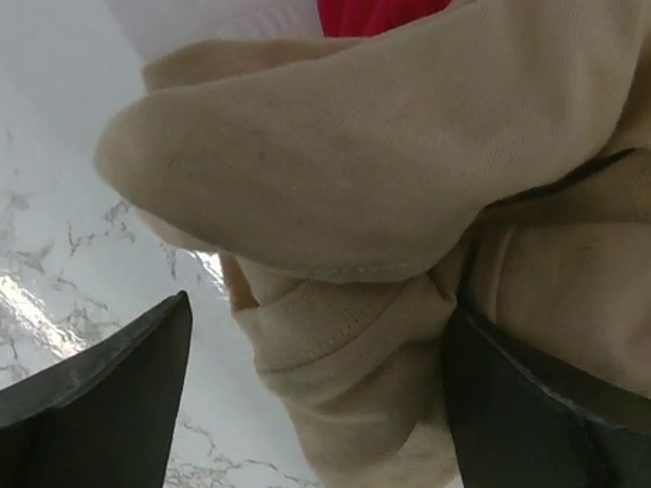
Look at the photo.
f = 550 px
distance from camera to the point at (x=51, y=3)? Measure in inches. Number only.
8.2

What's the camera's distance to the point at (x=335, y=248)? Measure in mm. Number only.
103

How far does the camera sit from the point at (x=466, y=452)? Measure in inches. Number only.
4.8

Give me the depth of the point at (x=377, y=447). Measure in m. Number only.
0.122

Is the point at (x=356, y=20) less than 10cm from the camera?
No

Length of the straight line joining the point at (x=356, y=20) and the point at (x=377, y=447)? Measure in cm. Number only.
12.0

